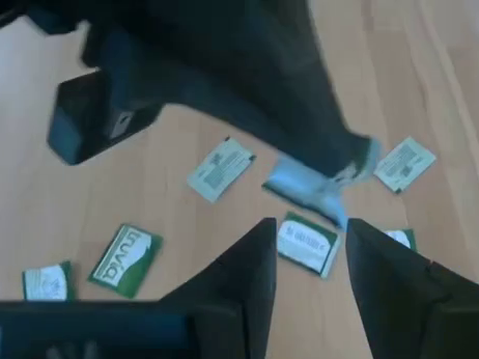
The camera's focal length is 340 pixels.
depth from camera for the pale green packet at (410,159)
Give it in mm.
Roughly 331 mm from the viewpoint.
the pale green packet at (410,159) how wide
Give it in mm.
Somewhere near 34 mm.
